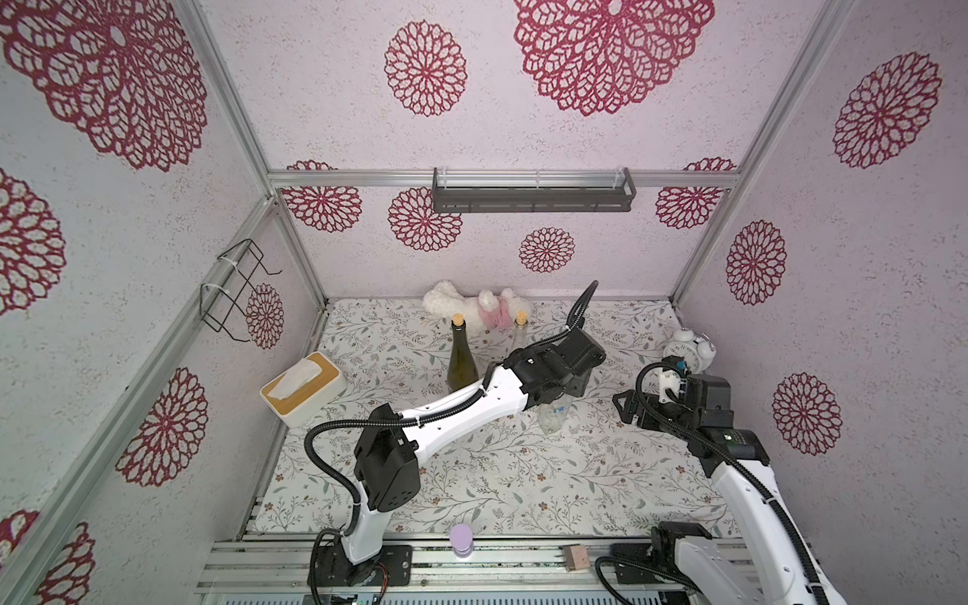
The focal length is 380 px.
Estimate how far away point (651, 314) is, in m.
1.202
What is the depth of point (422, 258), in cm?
116.9
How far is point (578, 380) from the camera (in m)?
0.706
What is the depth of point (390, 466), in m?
0.456
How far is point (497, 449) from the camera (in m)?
0.919
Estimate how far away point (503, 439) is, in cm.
93.0
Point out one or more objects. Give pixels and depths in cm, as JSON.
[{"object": "dark green wine bottle", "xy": [460, 363], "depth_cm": 81.9}, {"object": "white plush toy pink scarf", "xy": [488, 311], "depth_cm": 105.5}]
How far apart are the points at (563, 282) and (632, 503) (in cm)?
69.2
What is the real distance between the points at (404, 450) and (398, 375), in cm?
61.4
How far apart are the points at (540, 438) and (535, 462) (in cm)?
5.9
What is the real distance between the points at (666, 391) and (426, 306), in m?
0.664
